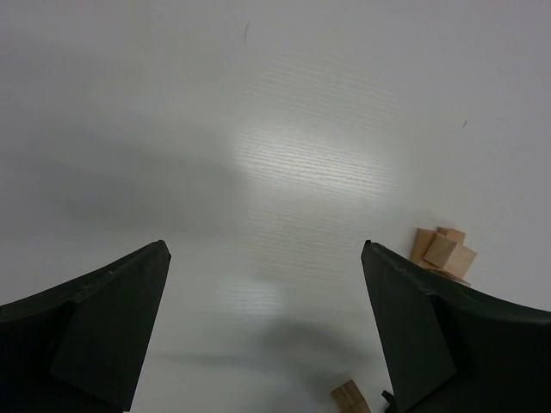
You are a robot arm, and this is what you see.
From where this photo was taken, how far away is the tan wood block seen at (450, 232)?
About 0.355 meters
Still short of the tan cube seen at (448, 254) after the jaws advance 0.04 meters straight ahead? (Y/N)
Y
How much left-right adjustment before the fingers are lined up with the tan cube seen at (448, 254)?
Right: 0.173 meters
What is the lateral distance, with direction, from the gripper tips to the tan wood block seen at (450, 232)?
Right: 0.190 meters
